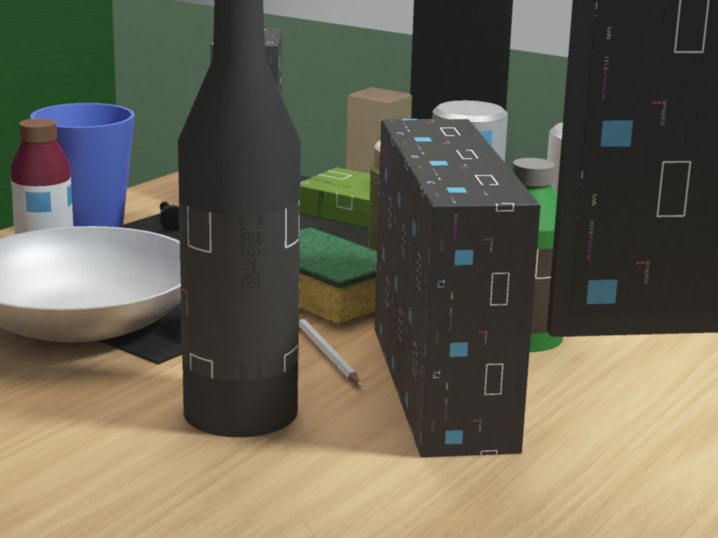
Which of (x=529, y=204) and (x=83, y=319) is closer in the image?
(x=529, y=204)

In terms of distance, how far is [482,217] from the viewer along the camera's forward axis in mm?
805

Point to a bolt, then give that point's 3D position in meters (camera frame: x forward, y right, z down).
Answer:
(169, 216), at (1.243, -0.172, -0.047)

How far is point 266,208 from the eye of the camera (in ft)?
2.718

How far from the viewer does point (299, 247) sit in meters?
0.868

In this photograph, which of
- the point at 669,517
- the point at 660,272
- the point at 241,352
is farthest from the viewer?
the point at 241,352

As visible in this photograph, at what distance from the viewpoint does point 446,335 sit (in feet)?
2.720

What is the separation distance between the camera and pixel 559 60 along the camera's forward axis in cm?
582.2

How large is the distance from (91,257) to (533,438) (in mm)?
417

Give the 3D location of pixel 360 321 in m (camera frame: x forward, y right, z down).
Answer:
(1.065, 0.001, 0.041)

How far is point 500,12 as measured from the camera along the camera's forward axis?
13.156 ft

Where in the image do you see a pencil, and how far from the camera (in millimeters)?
(328, 351), 992 millimeters

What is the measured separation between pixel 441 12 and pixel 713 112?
138.89 inches

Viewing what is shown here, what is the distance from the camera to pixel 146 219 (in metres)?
1.280

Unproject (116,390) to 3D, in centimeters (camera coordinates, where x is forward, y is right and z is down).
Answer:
(93.7, -16.6, 8.3)

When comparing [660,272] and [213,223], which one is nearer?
[660,272]

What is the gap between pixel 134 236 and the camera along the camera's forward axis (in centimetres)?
110.8

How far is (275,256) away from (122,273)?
293 millimetres

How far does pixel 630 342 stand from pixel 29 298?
46.5 cm
